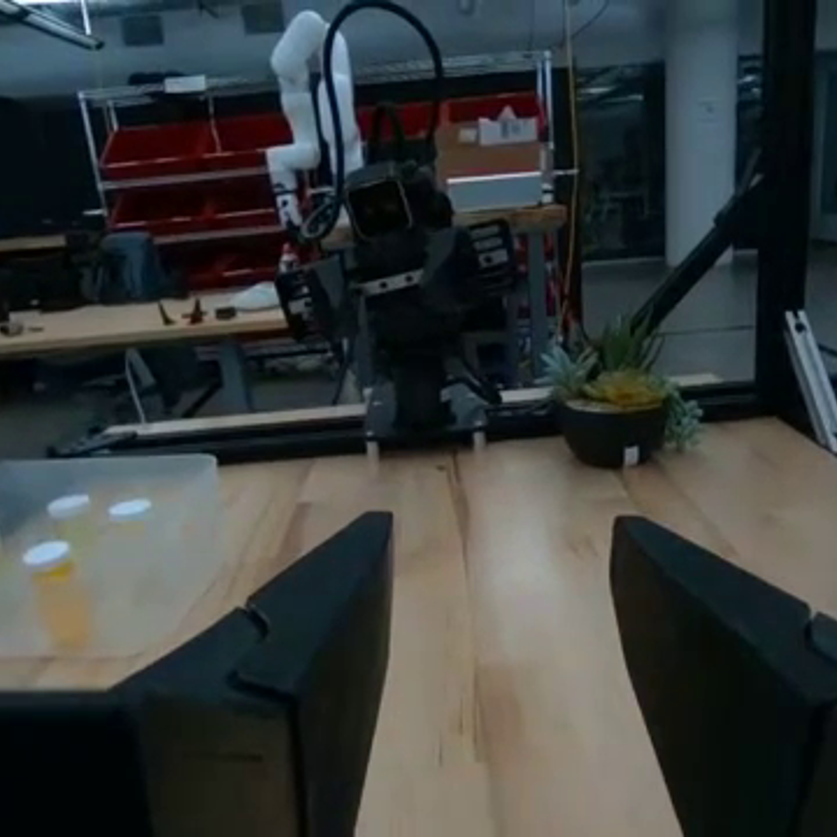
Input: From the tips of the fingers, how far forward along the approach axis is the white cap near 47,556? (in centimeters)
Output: approx. 29.4 centimeters
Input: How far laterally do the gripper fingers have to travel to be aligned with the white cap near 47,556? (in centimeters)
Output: left by 24.9 centimeters
